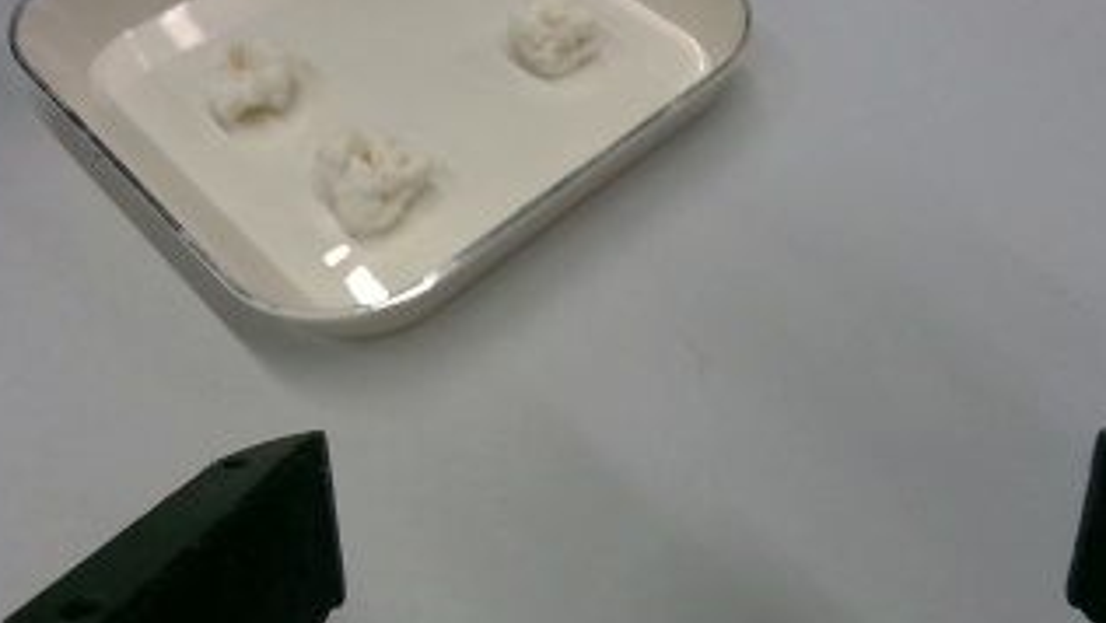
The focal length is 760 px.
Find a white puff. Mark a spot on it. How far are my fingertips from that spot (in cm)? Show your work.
Where the fingertips would meet: pixel (692, 446), depth ≈ 11.2 cm
White puff: pixel (372, 173), depth ≈ 17.4 cm
Ahead = object depth - fingertip depth = 17.4 - 11.2 = 6.2 cm
Right of the fingertips ≈ -6.8 cm
Down from the fingertips ≈ -5.9 cm
Straight-line distance = √(ahead² + right² + down²) = √(6.2² + (-6.8)² + (-5.9)²) = 10.9 cm
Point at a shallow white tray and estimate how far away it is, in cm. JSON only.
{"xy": [407, 71], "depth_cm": 20.7}
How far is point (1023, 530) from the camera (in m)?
0.151
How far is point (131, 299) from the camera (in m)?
0.173
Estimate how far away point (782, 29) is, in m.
0.223
